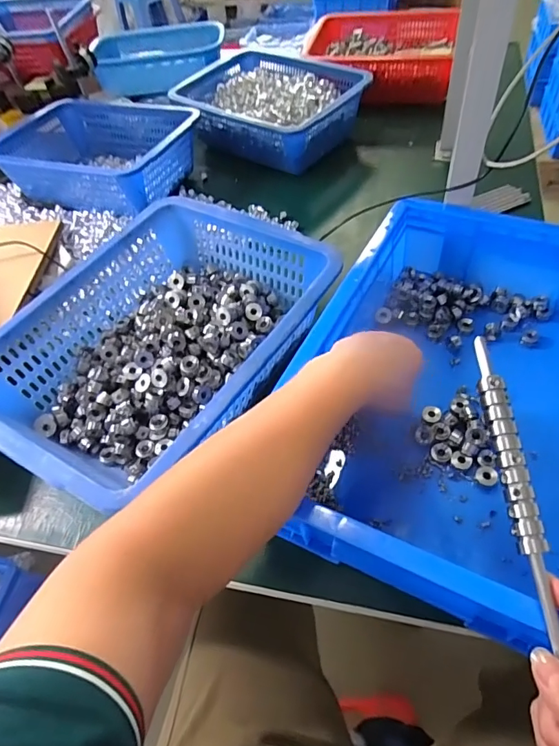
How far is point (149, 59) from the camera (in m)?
0.948
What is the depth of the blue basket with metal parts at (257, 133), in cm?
84.5
